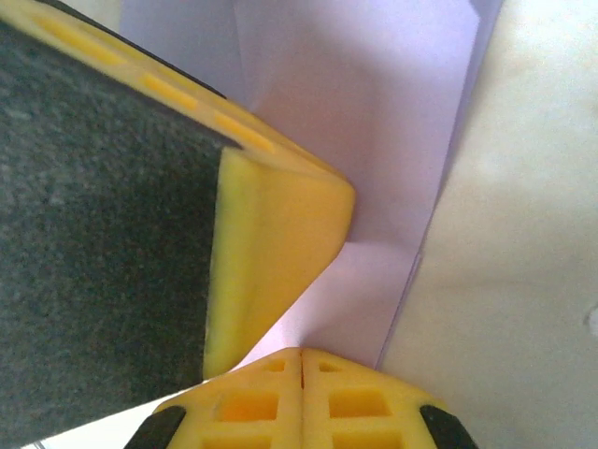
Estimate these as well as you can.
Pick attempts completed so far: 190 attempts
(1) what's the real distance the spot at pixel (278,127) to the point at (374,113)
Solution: roughly 0.023 m
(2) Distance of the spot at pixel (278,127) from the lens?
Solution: roughly 0.083 m
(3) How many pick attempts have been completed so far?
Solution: So far, 190 attempts have been completed.
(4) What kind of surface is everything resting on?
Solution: A pale, cream-colored surface
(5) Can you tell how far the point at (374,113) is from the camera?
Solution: roughly 0.071 m
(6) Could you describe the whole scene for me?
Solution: A yellow object with a large dark grey, textured face fills the left side of the view. Behind it is a smooth light purple item, and a pale surface takes up the right side. Two yellow gripper fingers with rectangular openings meet at the bottom edge.
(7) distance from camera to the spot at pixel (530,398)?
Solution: roughly 0.066 m
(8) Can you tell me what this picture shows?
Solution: It shows a close-up of a yellow object with a dark, fuzzy-looking face near yellow gripper fingers, with a flat purple item and a pale surface behind.
